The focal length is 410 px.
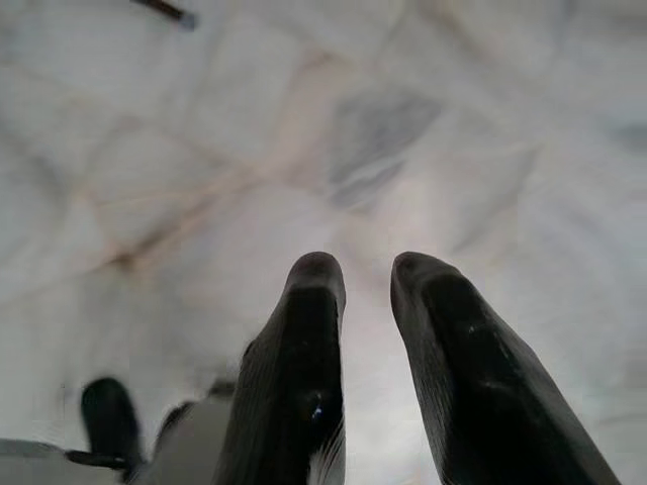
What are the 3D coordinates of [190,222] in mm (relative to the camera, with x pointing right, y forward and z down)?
(-223, 684, -26)

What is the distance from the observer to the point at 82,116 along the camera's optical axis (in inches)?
30.37

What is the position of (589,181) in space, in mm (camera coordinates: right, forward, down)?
(501, 763, -107)

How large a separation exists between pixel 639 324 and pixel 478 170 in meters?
0.407

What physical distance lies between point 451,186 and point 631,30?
0.505 m

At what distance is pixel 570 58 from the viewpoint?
0.787 metres

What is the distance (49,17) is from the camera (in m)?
0.804

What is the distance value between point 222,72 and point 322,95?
19.5 centimetres

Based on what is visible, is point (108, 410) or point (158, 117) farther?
point (158, 117)

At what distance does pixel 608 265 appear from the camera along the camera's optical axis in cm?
74.9

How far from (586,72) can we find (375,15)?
0.424 meters

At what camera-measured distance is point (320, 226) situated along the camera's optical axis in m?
0.673

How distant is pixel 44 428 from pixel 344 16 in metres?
0.863

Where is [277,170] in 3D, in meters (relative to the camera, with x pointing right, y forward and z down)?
(-0.079, 0.698, -0.116)

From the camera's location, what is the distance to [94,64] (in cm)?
79.0

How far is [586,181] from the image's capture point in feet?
2.501

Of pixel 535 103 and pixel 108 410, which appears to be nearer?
pixel 108 410

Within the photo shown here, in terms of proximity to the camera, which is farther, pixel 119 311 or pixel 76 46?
pixel 76 46

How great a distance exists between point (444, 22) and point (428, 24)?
32 mm

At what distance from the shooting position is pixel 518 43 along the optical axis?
2.566ft

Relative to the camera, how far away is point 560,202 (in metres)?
0.752
